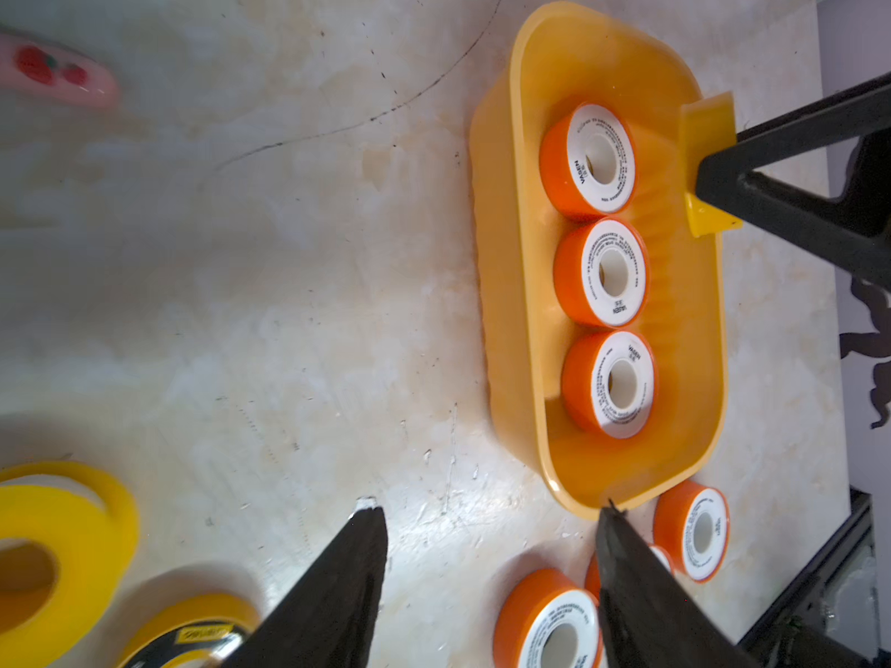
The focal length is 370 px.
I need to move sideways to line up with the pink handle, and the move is 5.9in to the left.
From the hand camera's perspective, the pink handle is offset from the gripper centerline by 4.0in up.
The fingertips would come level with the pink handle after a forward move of 3.4in.
